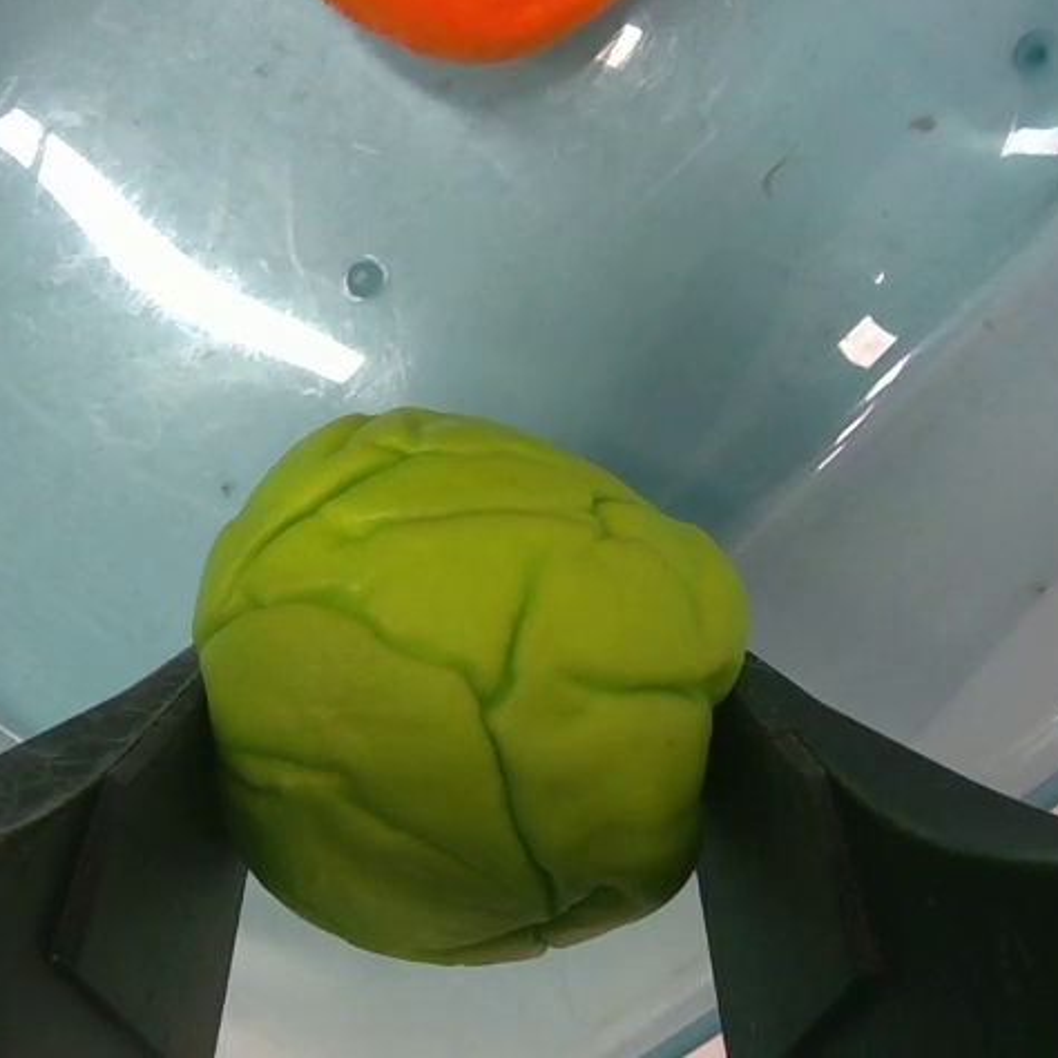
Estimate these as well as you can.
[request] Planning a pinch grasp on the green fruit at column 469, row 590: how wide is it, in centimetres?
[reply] 6.0 centimetres
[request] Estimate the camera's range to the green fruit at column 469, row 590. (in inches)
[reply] 4.1 inches
